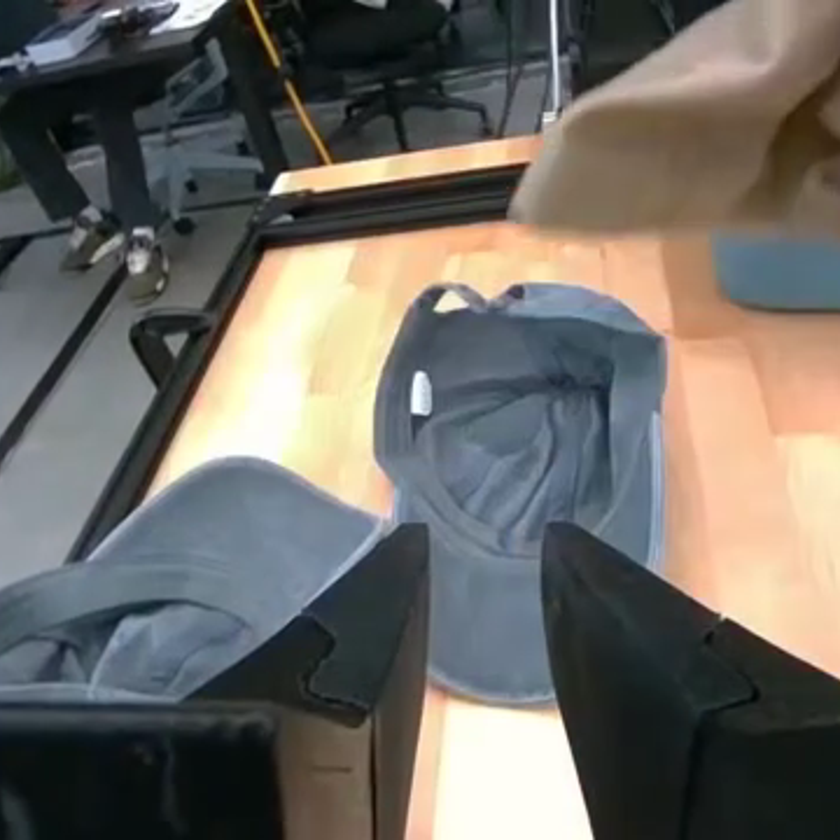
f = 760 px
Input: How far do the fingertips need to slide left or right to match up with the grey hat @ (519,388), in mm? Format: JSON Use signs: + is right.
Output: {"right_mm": 55}
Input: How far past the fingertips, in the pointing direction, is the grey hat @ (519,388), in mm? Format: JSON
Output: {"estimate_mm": 392}
